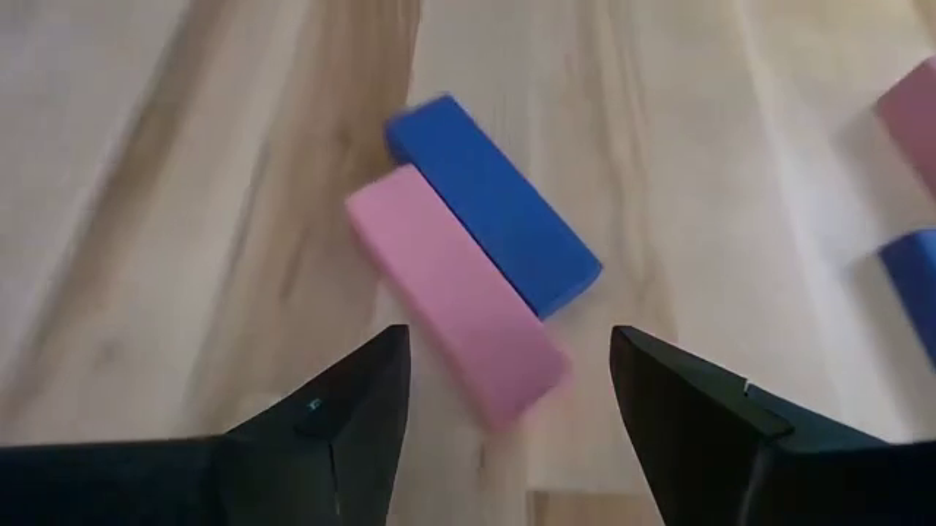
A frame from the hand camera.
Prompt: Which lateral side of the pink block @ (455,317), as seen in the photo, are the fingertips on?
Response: right

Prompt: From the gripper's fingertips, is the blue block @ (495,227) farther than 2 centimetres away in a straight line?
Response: yes

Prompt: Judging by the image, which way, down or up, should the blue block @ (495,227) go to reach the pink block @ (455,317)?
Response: down

